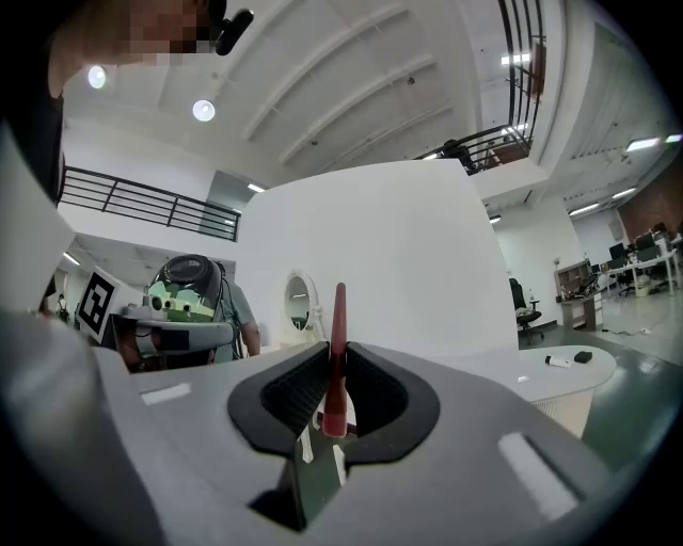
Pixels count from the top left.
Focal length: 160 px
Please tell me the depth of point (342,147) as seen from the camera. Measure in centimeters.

Looks like 462.9 centimeters.

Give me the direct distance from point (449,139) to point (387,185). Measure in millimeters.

It comes to 5563 millimeters.

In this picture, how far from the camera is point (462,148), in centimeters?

Maybe 207.3 centimeters.

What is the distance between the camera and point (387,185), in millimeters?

Close to 1201 millimeters.

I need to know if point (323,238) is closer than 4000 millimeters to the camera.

yes

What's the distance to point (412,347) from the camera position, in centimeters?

Around 93.7 centimeters.

